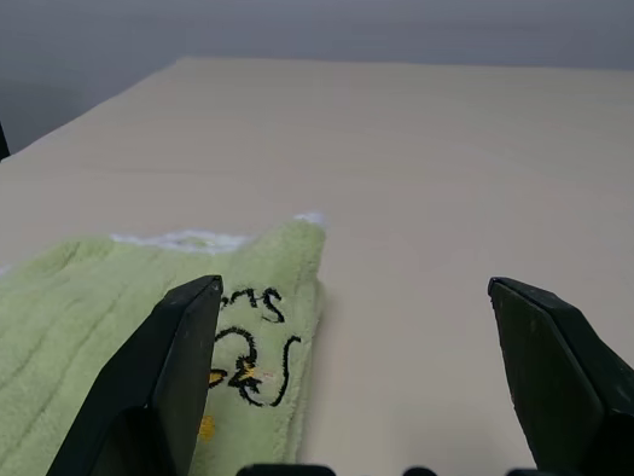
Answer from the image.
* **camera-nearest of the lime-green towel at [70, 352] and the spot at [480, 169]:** The lime-green towel at [70, 352].
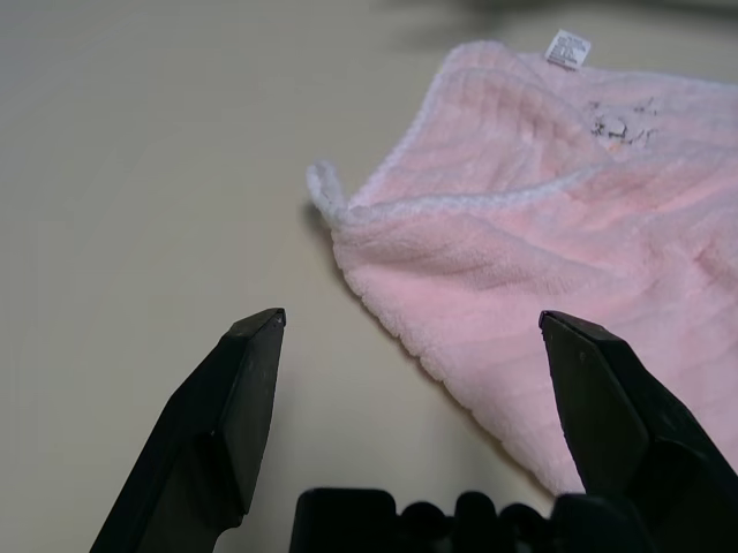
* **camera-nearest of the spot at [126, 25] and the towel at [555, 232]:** The towel at [555, 232].
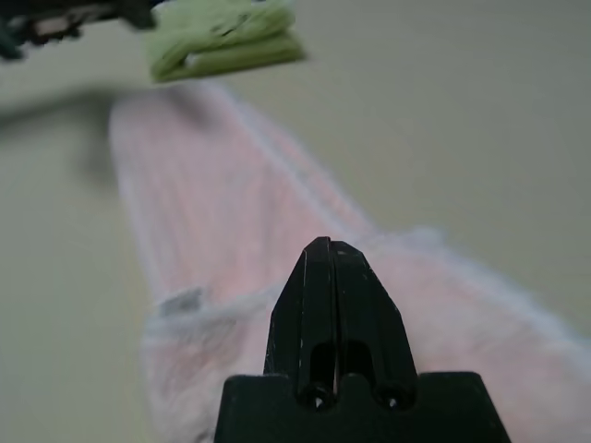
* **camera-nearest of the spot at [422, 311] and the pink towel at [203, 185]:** The spot at [422, 311].
